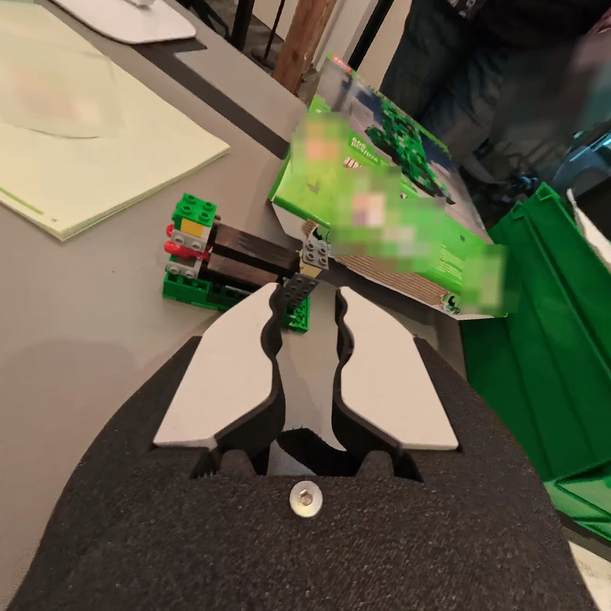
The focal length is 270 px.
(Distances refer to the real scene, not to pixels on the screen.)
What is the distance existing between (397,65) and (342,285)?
0.859 meters

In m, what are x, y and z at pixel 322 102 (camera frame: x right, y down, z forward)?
(0.014, -0.177, 0.243)

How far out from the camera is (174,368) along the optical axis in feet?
0.265

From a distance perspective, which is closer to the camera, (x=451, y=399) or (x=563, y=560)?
(x=563, y=560)

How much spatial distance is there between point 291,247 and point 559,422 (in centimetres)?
22.9

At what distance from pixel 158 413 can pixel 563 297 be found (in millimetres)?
277

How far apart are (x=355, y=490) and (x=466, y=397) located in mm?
42

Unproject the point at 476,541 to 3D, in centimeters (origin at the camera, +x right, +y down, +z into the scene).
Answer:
(2.8, 3.8, 4.4)

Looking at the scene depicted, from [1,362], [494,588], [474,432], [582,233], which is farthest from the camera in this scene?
[582,233]

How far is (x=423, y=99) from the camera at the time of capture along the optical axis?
2.577 feet

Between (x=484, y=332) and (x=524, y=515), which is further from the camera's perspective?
(x=484, y=332)

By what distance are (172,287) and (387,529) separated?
0.496ft

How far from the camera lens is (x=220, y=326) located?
9.8 cm

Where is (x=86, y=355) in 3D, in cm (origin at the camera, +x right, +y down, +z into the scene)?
(-10.5, 2.4, 13.1)

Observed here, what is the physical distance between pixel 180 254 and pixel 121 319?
4.6 cm

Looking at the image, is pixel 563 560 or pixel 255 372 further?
pixel 255 372

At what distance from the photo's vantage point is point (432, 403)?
71 mm

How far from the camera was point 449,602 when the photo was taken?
3.8 centimetres

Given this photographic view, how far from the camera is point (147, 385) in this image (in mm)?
75

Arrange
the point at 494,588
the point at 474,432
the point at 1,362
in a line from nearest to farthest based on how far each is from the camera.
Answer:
1. the point at 494,588
2. the point at 474,432
3. the point at 1,362

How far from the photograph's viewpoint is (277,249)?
0.158 m

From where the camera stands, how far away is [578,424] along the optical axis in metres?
0.165

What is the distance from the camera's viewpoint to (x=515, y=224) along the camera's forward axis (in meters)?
0.306
